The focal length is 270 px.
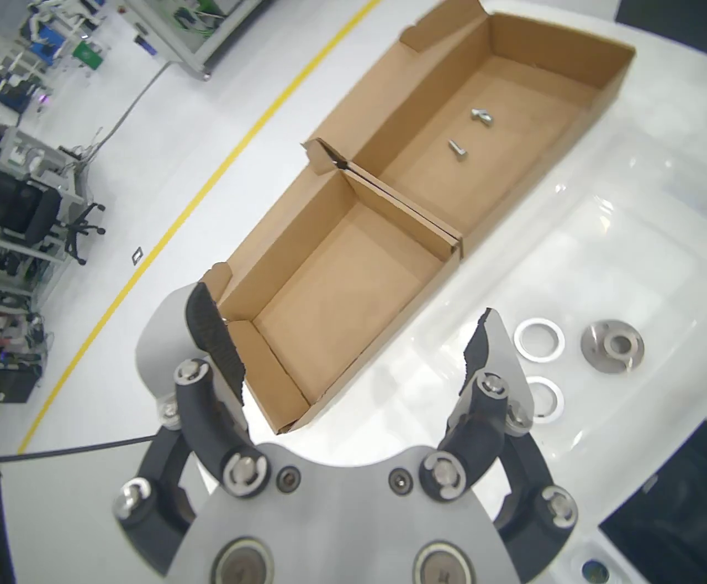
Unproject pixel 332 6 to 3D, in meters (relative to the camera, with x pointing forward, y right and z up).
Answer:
(1.872, -0.096, 2.207)

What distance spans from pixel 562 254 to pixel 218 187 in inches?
81.39

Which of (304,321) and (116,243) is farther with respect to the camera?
(116,243)

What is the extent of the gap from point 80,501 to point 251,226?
4.689 feet

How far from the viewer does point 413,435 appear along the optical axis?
1.070 ft

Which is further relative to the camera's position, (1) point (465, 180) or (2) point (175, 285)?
(2) point (175, 285)

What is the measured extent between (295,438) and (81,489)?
0.508 metres

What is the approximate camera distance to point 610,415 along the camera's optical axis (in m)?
0.253

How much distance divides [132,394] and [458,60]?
7.629ft

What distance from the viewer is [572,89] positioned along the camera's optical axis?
1.120 feet

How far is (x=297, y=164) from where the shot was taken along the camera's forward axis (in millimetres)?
1592

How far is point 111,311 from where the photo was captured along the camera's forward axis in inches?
81.06

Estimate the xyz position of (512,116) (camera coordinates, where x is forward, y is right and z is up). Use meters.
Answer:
(0.371, 0.248, 0.263)

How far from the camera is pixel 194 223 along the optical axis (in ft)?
6.142

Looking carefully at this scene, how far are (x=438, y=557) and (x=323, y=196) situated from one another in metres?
0.428

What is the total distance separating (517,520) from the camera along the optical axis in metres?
0.062

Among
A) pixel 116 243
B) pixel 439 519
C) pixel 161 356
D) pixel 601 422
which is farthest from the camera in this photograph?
pixel 116 243

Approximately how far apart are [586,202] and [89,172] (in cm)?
449.8

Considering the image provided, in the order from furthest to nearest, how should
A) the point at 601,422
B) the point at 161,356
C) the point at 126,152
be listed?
the point at 126,152 → the point at 601,422 → the point at 161,356

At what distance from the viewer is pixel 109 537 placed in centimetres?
45.4

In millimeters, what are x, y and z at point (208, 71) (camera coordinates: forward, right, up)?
(2351, -1284, 2107)

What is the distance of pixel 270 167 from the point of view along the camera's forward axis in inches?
66.33

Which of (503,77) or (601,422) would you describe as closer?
(601,422)
